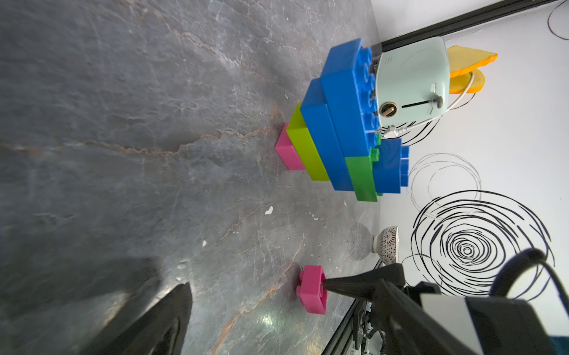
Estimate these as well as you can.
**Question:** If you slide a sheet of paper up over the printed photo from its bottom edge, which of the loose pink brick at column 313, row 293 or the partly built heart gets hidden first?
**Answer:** the loose pink brick

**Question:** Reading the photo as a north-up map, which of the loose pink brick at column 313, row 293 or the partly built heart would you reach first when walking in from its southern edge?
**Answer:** the loose pink brick

